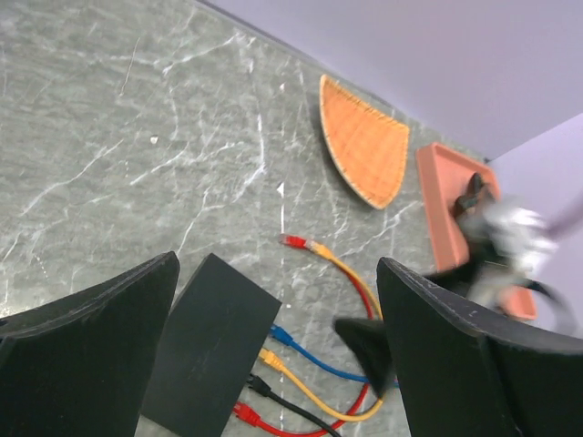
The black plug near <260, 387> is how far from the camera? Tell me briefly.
Estimated at 14.6 in.
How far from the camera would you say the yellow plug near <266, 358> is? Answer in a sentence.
The yellow plug near <266, 358> sits about 14.9 in away.
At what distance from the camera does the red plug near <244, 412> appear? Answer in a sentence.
The red plug near <244, 412> sits about 13.9 in away.
